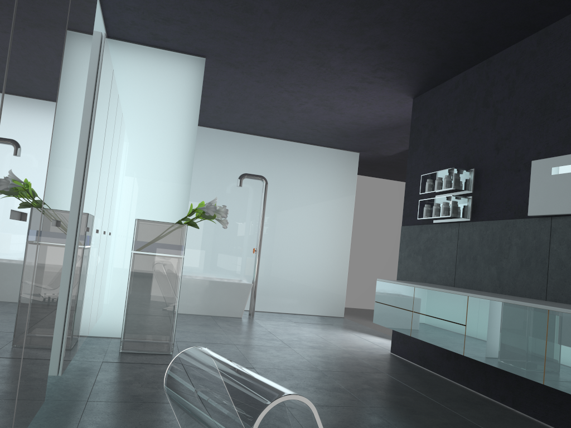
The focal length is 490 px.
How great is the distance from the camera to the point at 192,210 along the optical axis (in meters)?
5.79

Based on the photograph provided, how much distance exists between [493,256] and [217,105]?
550 cm

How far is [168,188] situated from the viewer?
6443 millimetres

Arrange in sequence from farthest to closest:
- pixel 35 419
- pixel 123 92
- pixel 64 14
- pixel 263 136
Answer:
pixel 263 136, pixel 123 92, pixel 35 419, pixel 64 14

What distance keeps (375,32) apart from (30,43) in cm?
453

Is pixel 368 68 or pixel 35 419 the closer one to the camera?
pixel 35 419

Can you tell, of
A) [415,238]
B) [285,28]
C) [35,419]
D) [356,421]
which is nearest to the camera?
[35,419]

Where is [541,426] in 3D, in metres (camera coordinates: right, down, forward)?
(2.24, 1.76, 4.32)

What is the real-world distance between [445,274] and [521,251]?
128 cm

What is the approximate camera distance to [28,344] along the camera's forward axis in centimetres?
204

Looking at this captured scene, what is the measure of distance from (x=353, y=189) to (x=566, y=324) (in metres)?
8.03

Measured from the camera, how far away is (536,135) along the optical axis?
193 inches

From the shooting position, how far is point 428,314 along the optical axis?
198 inches

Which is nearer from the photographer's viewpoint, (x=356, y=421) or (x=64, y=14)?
(x=64, y=14)

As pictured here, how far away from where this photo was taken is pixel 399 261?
722 cm

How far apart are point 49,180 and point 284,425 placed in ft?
4.50

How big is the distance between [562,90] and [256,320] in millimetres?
6341

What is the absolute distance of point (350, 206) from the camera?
11.2m

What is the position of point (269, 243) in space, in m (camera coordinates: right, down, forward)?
(-0.36, 0.41, 10.71)

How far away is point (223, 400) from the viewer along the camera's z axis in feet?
4.76

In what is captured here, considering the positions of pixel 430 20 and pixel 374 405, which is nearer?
pixel 374 405

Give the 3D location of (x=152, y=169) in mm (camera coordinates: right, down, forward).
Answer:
(-1721, -713, 6398)

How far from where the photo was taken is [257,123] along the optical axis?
384 inches
